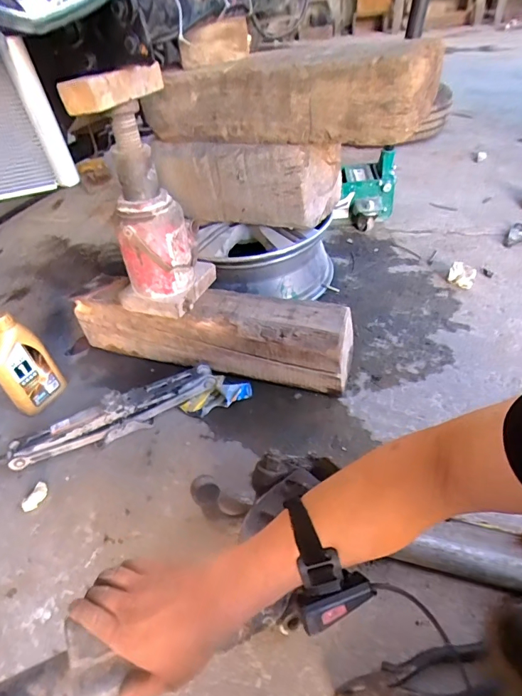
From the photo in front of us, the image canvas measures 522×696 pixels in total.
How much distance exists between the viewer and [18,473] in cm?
77.9

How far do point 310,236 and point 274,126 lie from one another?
0.256 meters

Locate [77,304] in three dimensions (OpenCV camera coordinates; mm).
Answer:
(-423, -99, 951)

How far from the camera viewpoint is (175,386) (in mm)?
839

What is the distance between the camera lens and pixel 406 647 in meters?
0.528

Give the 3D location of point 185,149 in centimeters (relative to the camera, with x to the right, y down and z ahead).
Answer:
(-17.4, -46.1, 95.4)

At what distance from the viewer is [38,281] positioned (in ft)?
4.249

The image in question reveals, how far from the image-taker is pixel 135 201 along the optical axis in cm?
74.7

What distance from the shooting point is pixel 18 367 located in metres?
0.827

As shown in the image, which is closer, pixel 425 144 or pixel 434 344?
pixel 434 344

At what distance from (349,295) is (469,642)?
0.768 m

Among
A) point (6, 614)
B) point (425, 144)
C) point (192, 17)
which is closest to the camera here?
point (6, 614)

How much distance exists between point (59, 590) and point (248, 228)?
821 millimetres

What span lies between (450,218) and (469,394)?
769 mm

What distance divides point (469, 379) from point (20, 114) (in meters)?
0.903

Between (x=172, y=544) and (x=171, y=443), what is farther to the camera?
(x=171, y=443)

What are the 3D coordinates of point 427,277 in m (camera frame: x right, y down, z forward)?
(0.461, -0.194, 1.137)

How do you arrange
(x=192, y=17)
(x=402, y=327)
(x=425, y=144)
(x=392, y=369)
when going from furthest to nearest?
1. (x=425, y=144)
2. (x=402, y=327)
3. (x=392, y=369)
4. (x=192, y=17)

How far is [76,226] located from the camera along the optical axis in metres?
1.543

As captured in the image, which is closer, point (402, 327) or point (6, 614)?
point (6, 614)

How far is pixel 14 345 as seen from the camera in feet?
2.657

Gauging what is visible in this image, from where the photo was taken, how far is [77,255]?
1.385 m

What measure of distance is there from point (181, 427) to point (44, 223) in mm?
1197
